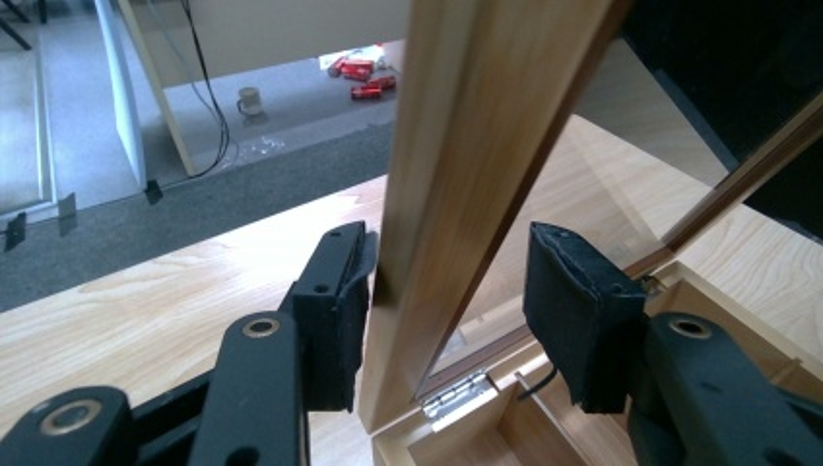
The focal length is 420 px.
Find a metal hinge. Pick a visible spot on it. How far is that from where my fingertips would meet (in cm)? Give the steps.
Where the fingertips would meet: pixel (447, 261), depth ≈ 11.4 cm
Metal hinge: pixel (466, 395), depth ≈ 21.1 cm
Forward = object depth - fingertip depth = 21.1 - 11.4 = 9.7 cm
Right of the fingertips ≈ 1.8 cm
Down from the fingertips ≈ 7.4 cm
Straight-line distance = √(forward² + right² + down²) = √(9.7² + 1.8² + 7.4²) = 12.3 cm
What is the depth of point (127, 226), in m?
1.330
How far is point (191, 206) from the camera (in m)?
1.413
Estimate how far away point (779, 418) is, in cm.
5.0
